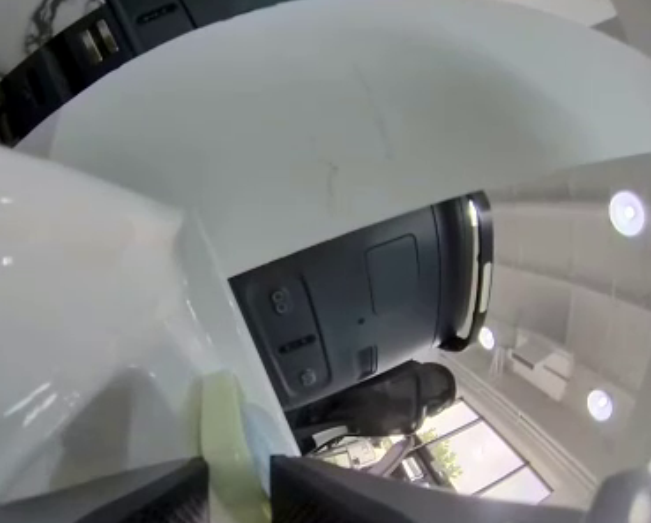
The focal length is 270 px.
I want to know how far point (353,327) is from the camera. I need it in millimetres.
604
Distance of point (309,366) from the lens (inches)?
23.8
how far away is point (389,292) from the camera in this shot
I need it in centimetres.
60.5
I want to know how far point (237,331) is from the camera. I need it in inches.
7.0
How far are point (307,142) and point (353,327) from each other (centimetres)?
46.8
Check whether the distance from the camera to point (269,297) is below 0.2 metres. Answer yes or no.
No
